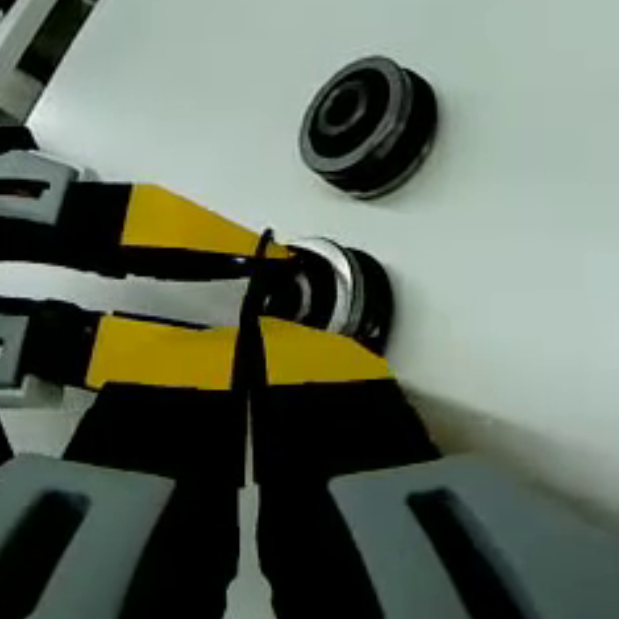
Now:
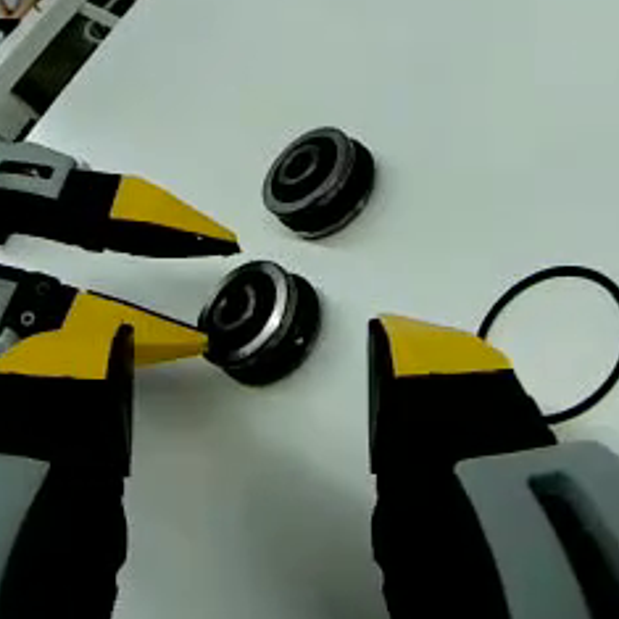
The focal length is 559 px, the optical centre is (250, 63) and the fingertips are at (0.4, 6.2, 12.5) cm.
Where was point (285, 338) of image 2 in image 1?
[358, 333]
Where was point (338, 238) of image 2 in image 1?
[404, 193]
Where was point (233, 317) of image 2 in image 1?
[286, 315]
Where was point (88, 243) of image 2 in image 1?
[104, 270]
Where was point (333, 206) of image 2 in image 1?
[393, 156]
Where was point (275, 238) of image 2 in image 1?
[324, 203]
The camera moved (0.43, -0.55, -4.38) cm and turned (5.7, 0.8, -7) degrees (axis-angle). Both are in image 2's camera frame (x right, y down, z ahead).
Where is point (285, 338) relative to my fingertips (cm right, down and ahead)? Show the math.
Same point in image 1: (358, 333)
Lens distortion: large, but it has little effect on this depth
Without the rotation = (358, 333) rotated by (-5.7, -0.8, 7) degrees = (317, 416)
Shift in y = 416 − 338 = 78 px
Pixels from centre = 416 − 63 = 353 px
Depth = (focal length × move down − pixels from centre × move ahead) / shift = (559 × (-0.55) − 353 × (-4.38)) / 78 = (-307.45 − (-1546.14)) / 78 = 1238.69 / 78 = 15.9 cm
Right of the camera ≈ 1.1 cm
Down from the camera ≈ 8.6 cm
From the fingertips = (right, down, depth) − fingertips = (1.1, 8.6, 15.9) − (0.4, 6.2, 12.5) = (0.7, 2.4, 3.4) cm
If I closed now, would that point be between the fingertips? no
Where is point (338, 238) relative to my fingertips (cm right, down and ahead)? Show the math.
Same point in image 1: (404, 193)
Lens distortion: small
Without the rotation = (404, 193) rotated by (-5.7, -0.8, 7) degrees = (379, 271)
Shift in x = 379 − 338 = 41 px
Pixels from centre = 379 − 250 = 129 px
Depth = (focal length × move right − pixels from centre × move ahead) / shift = (559 × 0.43 − 129 × (-4.38)) / 41 = (240.37 − (-565.02)) / 41 = 805.39 / 41 = 19.6 cm
Right of the camera ≈ 3.2 cm
Down from the camera ≈ 6.4 cm
From the fingertips = (right, down, depth) − fingertips = (3.2, 6.4, 19.6) − (0.4, 6.2, 12.5) = (2.8, 0.2, 7.1) cm
If I closed now, would that point be between the fingertips? no
